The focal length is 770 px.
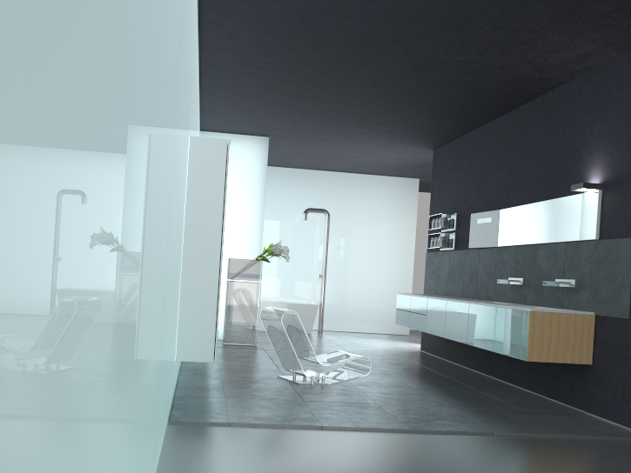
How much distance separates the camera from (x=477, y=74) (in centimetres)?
926

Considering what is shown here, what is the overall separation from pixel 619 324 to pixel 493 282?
3.41 m

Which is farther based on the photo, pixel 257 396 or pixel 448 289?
pixel 448 289

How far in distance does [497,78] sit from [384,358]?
513cm

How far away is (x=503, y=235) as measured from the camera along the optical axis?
10.8m

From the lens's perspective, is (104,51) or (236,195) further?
(236,195)

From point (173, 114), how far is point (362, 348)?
414 inches

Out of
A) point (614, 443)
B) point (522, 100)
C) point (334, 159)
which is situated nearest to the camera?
point (614, 443)

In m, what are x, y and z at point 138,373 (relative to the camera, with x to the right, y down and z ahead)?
(-0.64, 0.50, 2.78)

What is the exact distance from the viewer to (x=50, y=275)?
105 cm

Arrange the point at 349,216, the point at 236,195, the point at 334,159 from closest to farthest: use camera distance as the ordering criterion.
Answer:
the point at 236,195
the point at 334,159
the point at 349,216

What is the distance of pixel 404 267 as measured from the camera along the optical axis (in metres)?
18.5

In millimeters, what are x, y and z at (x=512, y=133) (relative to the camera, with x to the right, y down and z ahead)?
(2757, -1439, 10941)

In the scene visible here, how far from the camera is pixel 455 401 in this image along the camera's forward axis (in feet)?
27.7

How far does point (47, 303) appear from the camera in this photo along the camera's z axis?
1039mm

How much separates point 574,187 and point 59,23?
8.15 meters

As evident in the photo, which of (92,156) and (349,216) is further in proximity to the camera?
(349,216)

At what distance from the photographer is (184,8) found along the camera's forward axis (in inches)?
184

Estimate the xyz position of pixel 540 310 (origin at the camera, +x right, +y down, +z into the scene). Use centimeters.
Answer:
(237, 79, 811)

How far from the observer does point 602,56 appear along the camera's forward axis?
325 inches

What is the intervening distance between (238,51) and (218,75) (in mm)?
1177

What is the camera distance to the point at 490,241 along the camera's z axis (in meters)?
11.3

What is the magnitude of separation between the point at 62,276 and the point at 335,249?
17.1 metres
